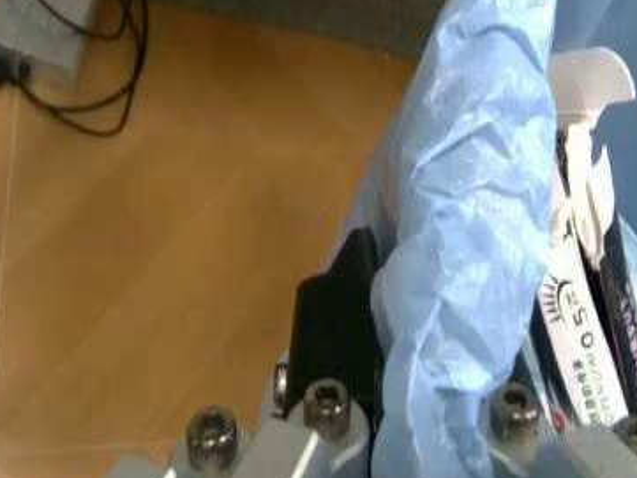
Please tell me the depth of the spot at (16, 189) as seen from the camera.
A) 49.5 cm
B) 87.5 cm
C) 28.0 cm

B

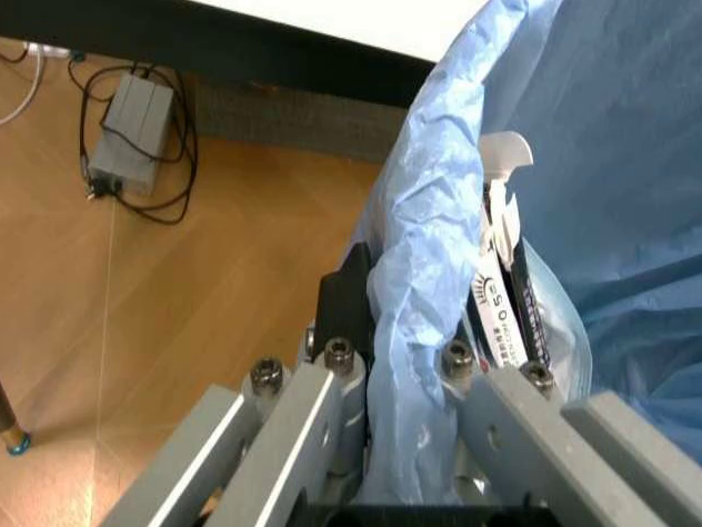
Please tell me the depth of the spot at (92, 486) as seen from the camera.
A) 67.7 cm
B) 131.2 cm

A

